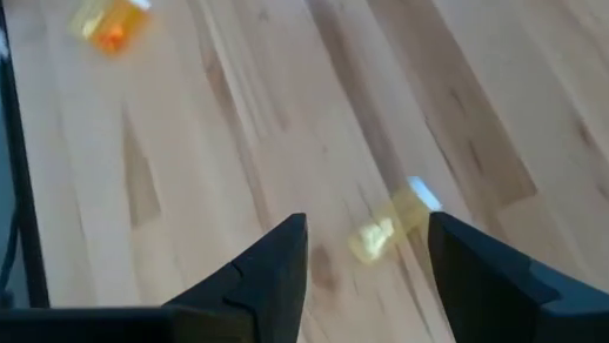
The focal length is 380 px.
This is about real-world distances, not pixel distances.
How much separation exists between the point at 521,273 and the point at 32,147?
0.450 metres

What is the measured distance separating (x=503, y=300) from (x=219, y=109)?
286 millimetres

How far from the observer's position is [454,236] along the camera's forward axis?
0.086 meters

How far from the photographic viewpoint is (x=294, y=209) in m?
0.283

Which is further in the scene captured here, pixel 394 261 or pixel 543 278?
pixel 394 261

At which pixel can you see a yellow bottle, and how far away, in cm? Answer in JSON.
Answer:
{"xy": [388, 230], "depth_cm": 25.2}

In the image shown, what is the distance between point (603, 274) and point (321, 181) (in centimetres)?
18.4

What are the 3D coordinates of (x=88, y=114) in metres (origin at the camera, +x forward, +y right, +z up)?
(0.374, -0.202, 0.054)

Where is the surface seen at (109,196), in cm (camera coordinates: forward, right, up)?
(34.8, -16.9, -2.2)

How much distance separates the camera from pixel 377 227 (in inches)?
9.99

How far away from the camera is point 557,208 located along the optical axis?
21.9 cm

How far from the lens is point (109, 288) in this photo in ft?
1.094

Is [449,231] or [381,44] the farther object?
[381,44]

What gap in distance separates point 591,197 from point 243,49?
0.901ft

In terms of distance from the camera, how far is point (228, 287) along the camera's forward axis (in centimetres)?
6.6

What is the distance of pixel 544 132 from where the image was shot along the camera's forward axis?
0.226 m

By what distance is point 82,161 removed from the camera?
36.7cm

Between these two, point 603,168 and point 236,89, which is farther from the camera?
point 236,89
